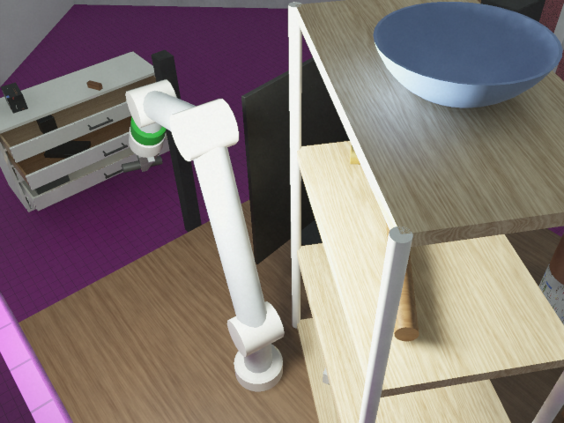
Next: the bowl at (465, 52) or the surface at (296, 315), which is closer to the camera?
bowl at (465, 52)
What's the range from the camera to the surface at (238, 353) (inches)?
40.5
Find the distance between the surface at (278, 330) and the camera. Give it in inches.
36.7
How far does the surface at (297, 18) lie from the point of view of this shot (inches)?
26.3
How far does the camera sit from the surface at (561, 302) (inches)?
39.5
Give the depth of the surface at (263, 257) relative to the camera. Give it in inches.
41.9
depth from camera for the surface at (435, 419)
Give it in inches.
28.7
Please compute the straight-line distance between the surface at (278, 330) and the bowl at (465, 52). Give it in inches.
21.8
